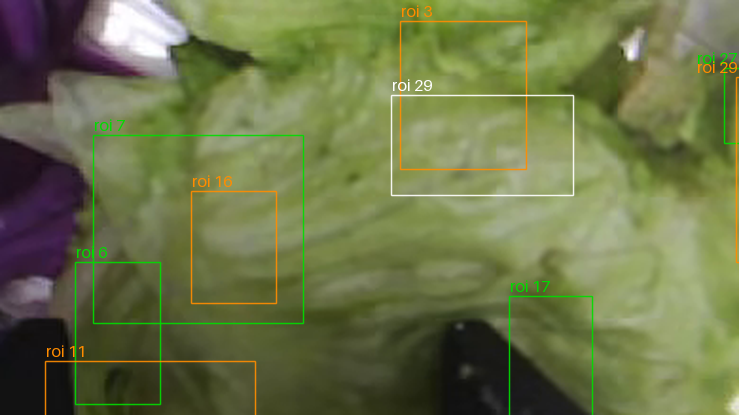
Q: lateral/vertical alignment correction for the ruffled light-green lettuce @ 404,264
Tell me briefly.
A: Roughly 18 mm right and 18 mm up.
